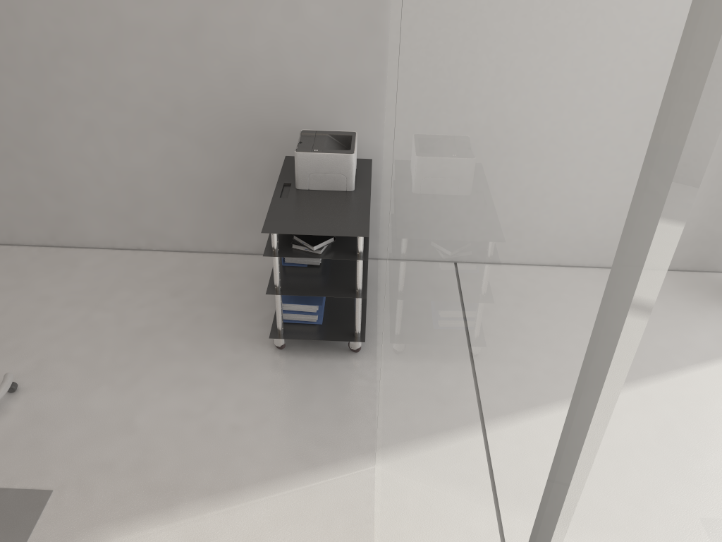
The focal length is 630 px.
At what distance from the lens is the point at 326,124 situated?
4083 millimetres

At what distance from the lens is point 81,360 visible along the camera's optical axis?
3.67m

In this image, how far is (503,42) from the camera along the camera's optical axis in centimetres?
36

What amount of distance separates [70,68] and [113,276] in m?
1.39

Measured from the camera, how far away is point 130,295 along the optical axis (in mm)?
4211

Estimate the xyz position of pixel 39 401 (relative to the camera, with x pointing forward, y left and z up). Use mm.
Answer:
(3401, 1751, -711)

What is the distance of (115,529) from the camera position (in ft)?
9.14

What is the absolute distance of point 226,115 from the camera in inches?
160

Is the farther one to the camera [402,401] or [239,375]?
[239,375]

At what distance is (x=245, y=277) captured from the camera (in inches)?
174

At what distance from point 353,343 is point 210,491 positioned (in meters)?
1.19

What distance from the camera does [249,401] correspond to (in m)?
3.44

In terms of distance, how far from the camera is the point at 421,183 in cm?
90

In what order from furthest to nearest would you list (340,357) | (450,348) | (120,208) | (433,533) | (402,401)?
1. (120,208)
2. (340,357)
3. (402,401)
4. (433,533)
5. (450,348)

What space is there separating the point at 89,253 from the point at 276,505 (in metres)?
2.66

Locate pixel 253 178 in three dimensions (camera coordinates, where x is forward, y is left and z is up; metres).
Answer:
(4.32, 0.74, 0.64)

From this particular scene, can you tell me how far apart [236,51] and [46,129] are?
1426mm

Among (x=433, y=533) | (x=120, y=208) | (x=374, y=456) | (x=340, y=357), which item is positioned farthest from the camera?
(x=120, y=208)

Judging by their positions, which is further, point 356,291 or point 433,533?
point 356,291

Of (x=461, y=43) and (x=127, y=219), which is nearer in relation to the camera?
(x=461, y=43)

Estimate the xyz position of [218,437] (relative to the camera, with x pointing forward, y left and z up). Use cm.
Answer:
(323, 73, -86)

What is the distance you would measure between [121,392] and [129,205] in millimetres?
1548

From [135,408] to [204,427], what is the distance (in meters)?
0.41
